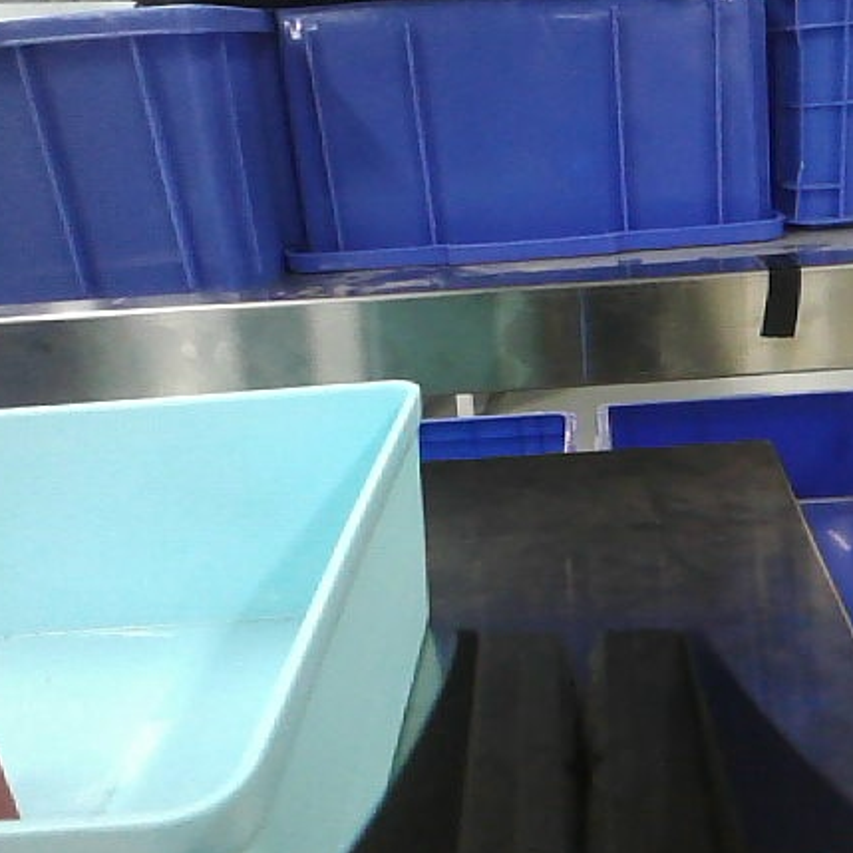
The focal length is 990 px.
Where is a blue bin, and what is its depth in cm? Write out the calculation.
Position in the image: (565, 120)
Edges: (295, 142), (765, 105)
Span in pixels = sqrt((765 - 295)^2 + (142 - 105)^2) = 471 px
Actual span ≈ 32.7 cm
Distance from the camera = focal length * actual span / span in pixels = 990 * 32.7 / 471 = 68.7 cm
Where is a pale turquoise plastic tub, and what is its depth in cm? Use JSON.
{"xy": [185, 577], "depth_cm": 41.5}
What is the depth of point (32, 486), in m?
0.401
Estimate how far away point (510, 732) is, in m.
0.094
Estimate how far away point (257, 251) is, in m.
0.646
